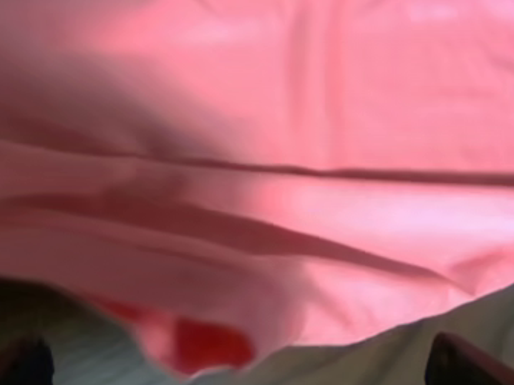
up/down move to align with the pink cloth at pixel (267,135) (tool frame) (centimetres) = up 1.1
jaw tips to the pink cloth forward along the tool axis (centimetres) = 10.7
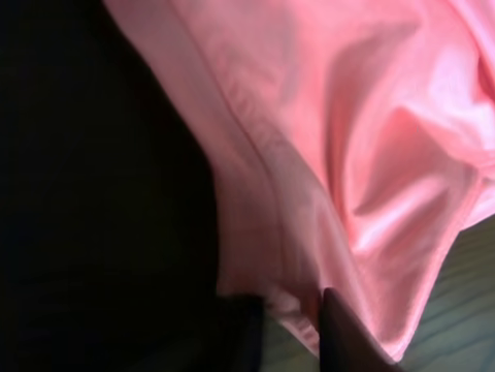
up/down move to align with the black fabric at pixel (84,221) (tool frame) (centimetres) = up 3.1
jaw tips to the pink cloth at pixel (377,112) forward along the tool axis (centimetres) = 5.5
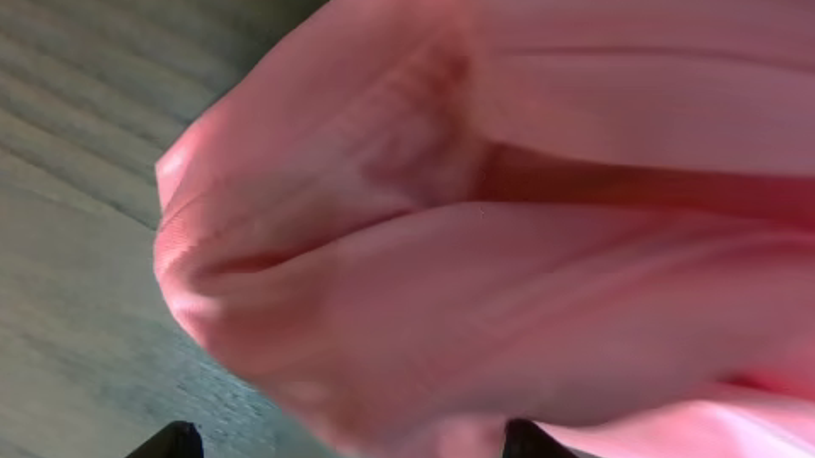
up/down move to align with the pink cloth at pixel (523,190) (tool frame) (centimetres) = up 4.1
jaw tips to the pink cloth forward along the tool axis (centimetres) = 1.8
